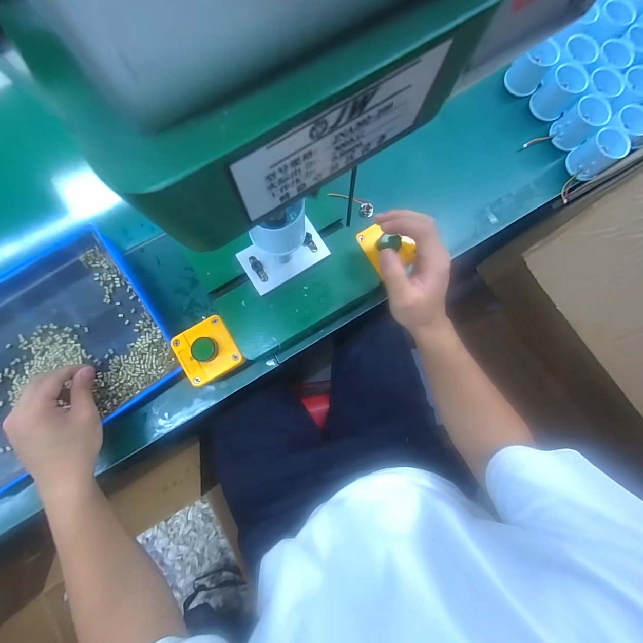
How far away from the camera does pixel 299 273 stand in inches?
14.09

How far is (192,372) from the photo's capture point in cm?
34.6

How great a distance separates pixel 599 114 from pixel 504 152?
13.1 cm

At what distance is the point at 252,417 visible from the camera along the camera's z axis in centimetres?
59.9

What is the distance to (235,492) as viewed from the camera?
56.4 centimetres

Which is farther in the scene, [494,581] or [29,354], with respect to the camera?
[29,354]

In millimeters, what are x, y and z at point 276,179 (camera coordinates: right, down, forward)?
(-15, -47, 98)

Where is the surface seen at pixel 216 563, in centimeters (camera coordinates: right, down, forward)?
(-27.2, 63.0, 77.2)

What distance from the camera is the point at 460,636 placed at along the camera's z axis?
0.21 metres

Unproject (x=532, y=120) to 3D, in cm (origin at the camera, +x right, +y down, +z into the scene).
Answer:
(35.8, -34.0, 50.3)

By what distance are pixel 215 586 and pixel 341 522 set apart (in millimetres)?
625

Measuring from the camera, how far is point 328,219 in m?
0.38

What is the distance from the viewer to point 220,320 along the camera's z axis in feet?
1.18

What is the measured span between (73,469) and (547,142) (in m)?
0.81

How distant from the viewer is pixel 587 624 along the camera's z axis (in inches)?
7.46

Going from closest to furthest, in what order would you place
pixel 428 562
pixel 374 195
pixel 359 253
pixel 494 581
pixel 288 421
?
1. pixel 494 581
2. pixel 428 562
3. pixel 359 253
4. pixel 374 195
5. pixel 288 421

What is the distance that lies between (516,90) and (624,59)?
148 millimetres

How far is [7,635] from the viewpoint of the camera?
63.2cm

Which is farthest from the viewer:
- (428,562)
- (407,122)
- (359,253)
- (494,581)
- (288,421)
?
(288,421)

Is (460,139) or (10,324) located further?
(460,139)

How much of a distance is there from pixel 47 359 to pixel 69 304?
7.7 cm

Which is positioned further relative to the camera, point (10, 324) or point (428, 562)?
point (10, 324)

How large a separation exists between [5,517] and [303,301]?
0.58 metres
